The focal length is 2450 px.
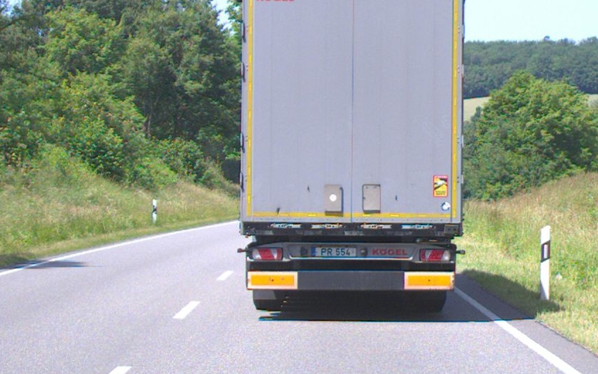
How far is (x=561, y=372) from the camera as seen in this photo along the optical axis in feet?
66.7

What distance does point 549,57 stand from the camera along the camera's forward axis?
88.5 ft

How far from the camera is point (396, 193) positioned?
88.7 ft

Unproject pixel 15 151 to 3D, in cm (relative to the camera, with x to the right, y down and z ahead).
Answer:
(-925, -114, 8023)

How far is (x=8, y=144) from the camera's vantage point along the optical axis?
79.9m

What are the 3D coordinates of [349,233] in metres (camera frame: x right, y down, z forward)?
(0.56, 0.51, 27.08)

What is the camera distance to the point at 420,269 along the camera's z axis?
28.1 metres

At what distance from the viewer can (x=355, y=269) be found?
28.3 meters

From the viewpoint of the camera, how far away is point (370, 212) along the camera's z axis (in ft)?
89.0

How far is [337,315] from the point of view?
29.6 meters

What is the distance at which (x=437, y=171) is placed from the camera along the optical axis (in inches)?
1063

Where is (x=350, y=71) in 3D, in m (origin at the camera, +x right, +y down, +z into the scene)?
(0.56, -1.27, 27.02)
